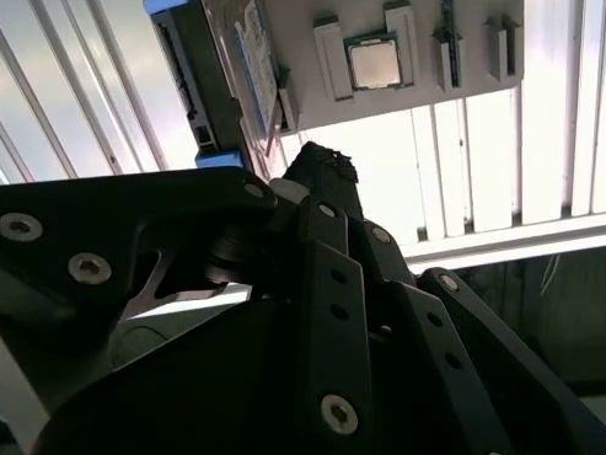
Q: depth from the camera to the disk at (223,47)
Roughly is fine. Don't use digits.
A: Twenty centimetres.
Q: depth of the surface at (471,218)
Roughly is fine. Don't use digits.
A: Forty-two centimetres.
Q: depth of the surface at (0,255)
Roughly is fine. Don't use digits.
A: Seven centimetres.
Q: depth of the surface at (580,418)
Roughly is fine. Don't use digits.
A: Nine centimetres.
